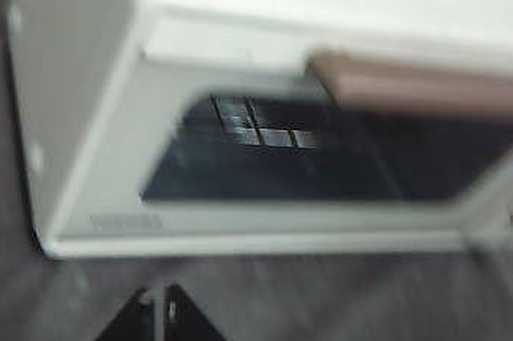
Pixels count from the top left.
To get my fingers lined up with the cream-white boxy toaster oven at (290,39), which way and how far do I move sideways? Answer: Right: 5.3 centimetres
Where does the cream-white boxy toaster oven at (290,39) lie vertically with respect to the gripper's line of approach, according to the wrist camera? Answer: Up: 1.5 centimetres
Report the distance the cream-white boxy toaster oven at (290,39) lies ahead of the fingertips along the gripper's heading. Answer: Approx. 16.1 centimetres
